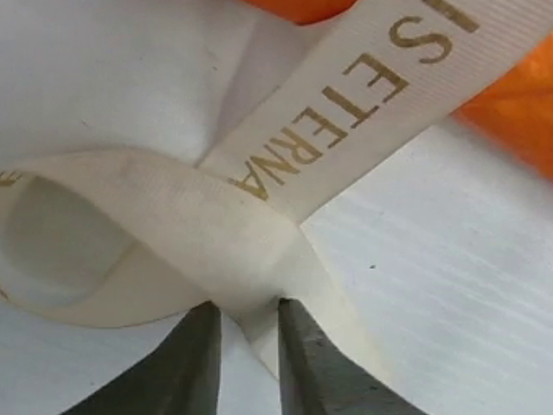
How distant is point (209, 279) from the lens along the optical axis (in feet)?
0.446

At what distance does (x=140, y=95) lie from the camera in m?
0.129

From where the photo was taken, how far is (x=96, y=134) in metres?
0.131

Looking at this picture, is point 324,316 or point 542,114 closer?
point 542,114

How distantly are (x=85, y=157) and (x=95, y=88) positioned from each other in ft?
0.046

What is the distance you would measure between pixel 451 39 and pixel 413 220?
6.9 centimetres

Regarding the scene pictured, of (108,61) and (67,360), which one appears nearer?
(108,61)

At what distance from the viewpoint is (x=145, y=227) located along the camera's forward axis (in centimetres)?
12.9

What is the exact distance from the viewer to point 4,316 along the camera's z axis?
144 mm

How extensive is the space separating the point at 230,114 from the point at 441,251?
64mm

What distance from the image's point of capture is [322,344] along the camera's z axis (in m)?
0.110

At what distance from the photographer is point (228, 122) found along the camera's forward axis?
0.441ft

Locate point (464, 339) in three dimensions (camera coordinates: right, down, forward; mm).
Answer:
(51, 36, 173)

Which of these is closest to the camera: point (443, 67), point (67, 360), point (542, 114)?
point (443, 67)

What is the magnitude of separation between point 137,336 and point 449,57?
0.320 feet

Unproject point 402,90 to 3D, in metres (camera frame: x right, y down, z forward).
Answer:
(0.019, -0.018, 0.100)

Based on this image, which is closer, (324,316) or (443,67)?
(443,67)

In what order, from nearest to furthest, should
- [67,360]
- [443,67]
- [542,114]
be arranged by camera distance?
1. [443,67]
2. [542,114]
3. [67,360]

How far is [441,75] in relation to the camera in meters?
0.096

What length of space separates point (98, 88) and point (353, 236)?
0.220 feet

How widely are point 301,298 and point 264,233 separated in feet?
0.075

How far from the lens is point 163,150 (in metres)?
0.134

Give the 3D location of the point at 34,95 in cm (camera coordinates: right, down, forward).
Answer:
(-4.8, -2.2, 12.5)
